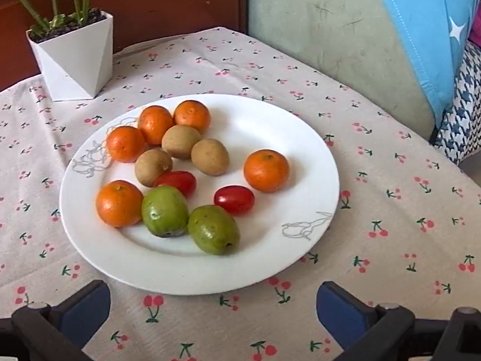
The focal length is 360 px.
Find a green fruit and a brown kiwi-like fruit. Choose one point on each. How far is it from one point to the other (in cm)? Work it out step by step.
Green fruit: at (213, 230), depth ≈ 20.8 cm
Brown kiwi-like fruit: at (178, 140), depth ≈ 26.9 cm
Difference across the image ≈ 6.7 cm
Depth difference = 26.9 − 20.8 = 6.1 cm
Distance = √(difference across the image² + depth difference²) = √(6.7² + 6.1²) = 9.1 cm
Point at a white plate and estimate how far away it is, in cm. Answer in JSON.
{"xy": [289, 219], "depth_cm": 23.2}
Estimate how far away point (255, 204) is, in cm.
24.9
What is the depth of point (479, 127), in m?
0.484
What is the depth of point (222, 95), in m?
0.330
